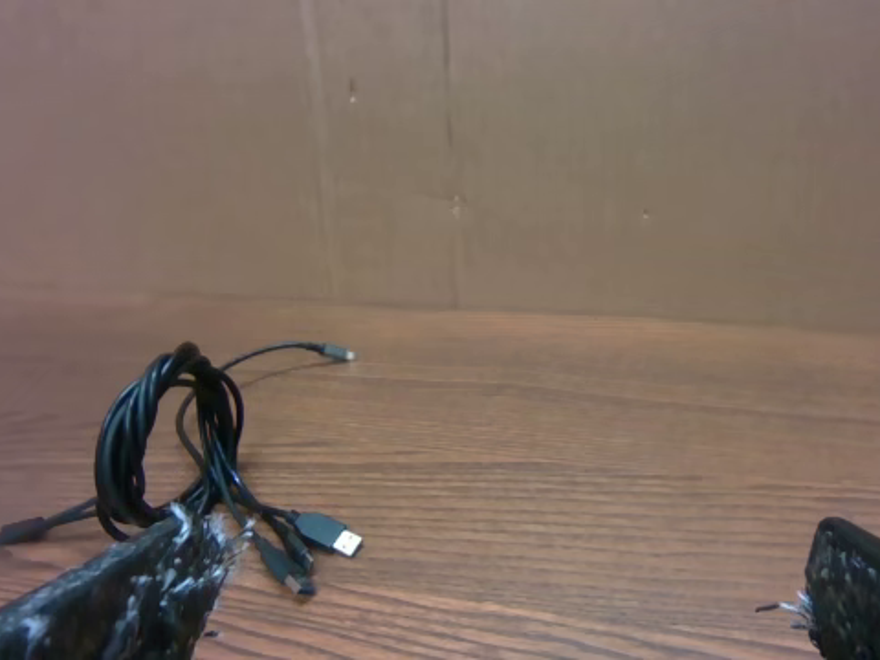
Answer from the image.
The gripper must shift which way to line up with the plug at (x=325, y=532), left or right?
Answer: Left
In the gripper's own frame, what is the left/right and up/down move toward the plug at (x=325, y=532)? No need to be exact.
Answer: Left by 4 inches, then down by 7 inches
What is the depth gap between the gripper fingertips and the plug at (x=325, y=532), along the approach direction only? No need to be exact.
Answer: 7 inches
